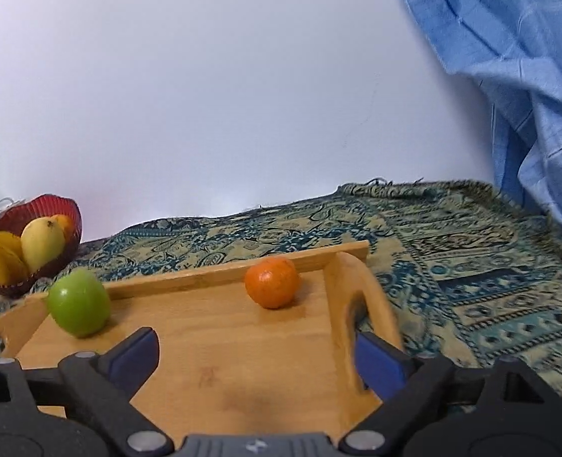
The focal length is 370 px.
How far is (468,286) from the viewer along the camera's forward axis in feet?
0.908

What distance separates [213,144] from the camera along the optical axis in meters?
0.674

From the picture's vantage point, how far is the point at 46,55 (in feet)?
2.004

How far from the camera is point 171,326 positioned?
29.3cm

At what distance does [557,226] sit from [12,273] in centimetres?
74.1

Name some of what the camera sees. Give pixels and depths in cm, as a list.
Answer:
- apple (78,296): 28.5 cm
- orange (272,283): 27.8 cm

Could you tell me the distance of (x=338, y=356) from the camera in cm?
22.0

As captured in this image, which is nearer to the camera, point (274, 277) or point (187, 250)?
point (274, 277)

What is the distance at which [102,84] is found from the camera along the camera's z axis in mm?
636

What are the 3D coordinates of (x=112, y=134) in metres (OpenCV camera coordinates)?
(-0.329, -0.189, 0.671)

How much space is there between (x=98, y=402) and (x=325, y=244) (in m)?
0.349

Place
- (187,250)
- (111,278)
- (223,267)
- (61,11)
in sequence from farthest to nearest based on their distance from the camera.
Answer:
(61,11), (187,250), (111,278), (223,267)

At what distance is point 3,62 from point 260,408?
0.879 metres

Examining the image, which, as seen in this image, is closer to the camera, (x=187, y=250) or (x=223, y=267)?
(x=223, y=267)

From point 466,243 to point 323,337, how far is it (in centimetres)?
19.5

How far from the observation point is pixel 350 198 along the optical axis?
567mm

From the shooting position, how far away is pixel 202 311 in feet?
1.005

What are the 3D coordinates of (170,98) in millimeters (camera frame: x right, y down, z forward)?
(-202, -243, 647)
